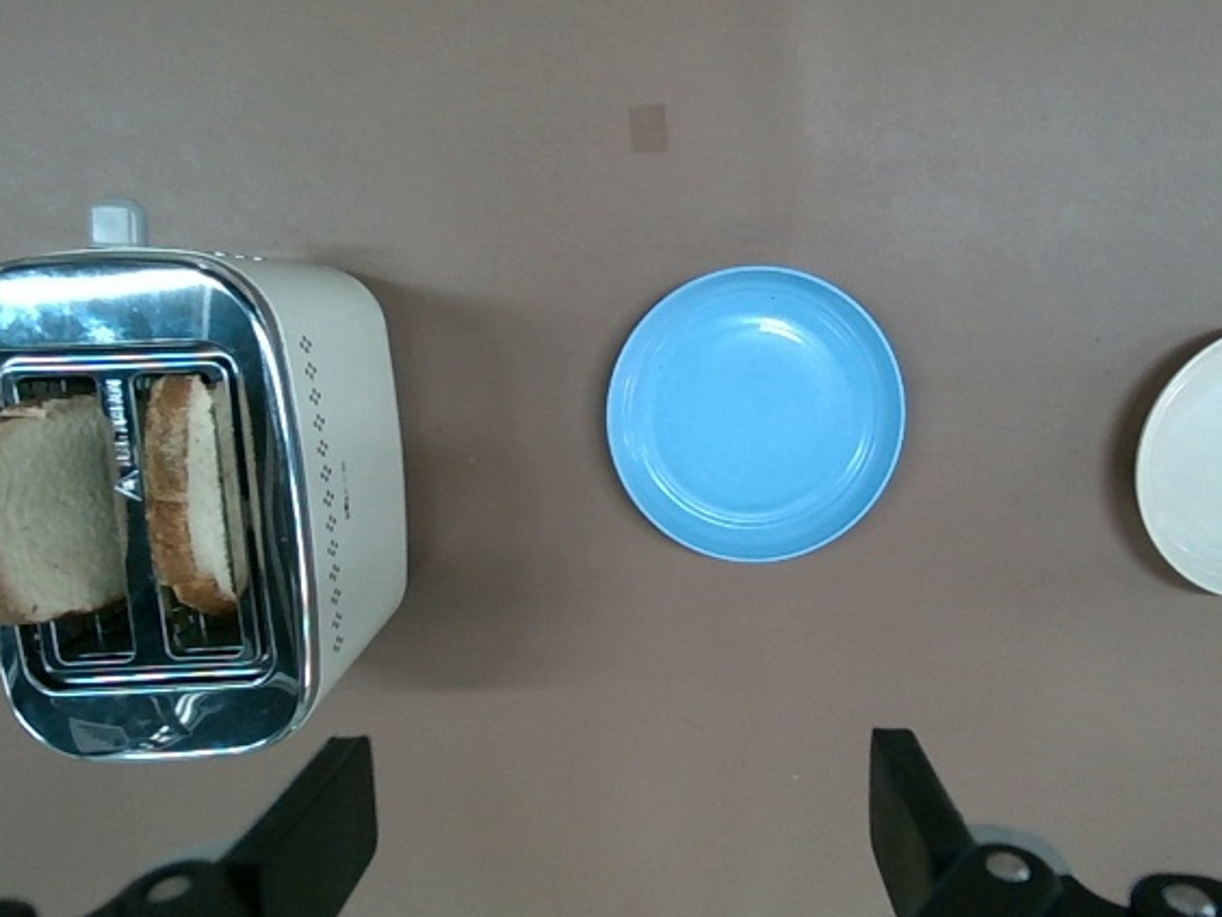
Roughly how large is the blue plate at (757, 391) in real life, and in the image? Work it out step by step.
Actual size: about 19.9 cm
Edges: (607, 414), (904, 414)
Size in pixels = 904 - 607 = 297 px
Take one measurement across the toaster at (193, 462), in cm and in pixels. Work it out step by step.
Actual size: about 24.7 cm
Edges: (183, 251), (207, 755)
Size in pixels = sqrt((207 - 183)^2 + (755 - 251)^2) = 505 px
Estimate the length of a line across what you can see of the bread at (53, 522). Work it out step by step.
Actual size: about 10.0 cm
Edges: (53, 399), (53, 618)
Size in pixels = 618 - 399 = 219 px
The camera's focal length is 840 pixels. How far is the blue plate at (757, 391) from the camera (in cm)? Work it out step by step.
Depth = focal length * actual size / size in pixels = 840 * 19.9 / 297 = 56.3 cm
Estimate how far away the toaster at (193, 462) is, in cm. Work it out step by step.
Depth = focal length * actual size / size in pixels = 840 * 24.7 / 505 = 41.1 cm
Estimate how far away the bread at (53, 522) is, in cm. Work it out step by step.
Depth = focal length * actual size / size in pixels = 840 * 10.0 / 219 = 38.4 cm
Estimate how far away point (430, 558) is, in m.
0.588
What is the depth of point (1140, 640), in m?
0.619
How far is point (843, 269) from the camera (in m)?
0.568
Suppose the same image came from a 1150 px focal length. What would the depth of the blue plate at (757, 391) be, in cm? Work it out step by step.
Depth = focal length * actual size / size in pixels = 1150 * 19.9 / 297 = 77.1 cm
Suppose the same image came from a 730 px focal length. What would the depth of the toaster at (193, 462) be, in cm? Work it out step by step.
Depth = focal length * actual size / size in pixels = 730 * 24.7 / 505 = 35.7 cm
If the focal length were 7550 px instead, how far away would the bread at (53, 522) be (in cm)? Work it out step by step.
Depth = focal length * actual size / size in pixels = 7550 * 10.0 / 219 = 344.7 cm
